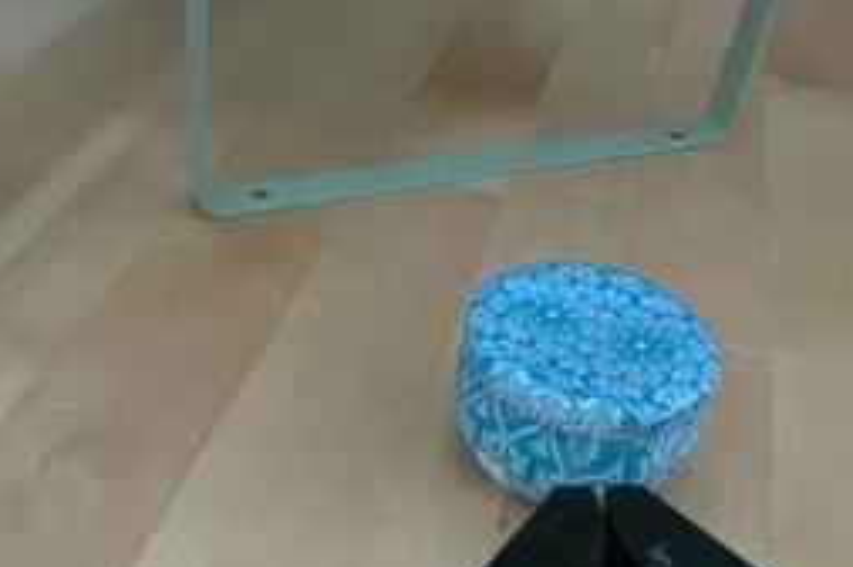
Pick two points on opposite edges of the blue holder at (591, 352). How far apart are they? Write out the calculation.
Actual size ≈ 6.1 cm
Edge pixels: (460, 381), (719, 381)
Apparent size = 719 - 460 = 259 px
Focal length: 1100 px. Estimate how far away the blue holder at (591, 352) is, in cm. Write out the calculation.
Distance from the camera = focal length × actual size / apparent size = 1100 × 6.1 / 259 = 25.9 cm
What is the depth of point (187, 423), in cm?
27.2
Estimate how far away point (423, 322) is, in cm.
31.9
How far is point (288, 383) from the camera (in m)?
0.29
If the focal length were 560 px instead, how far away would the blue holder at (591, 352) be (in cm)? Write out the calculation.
Distance from the camera = focal length × actual size / apparent size = 560 × 6.1 / 259 = 13.2 cm
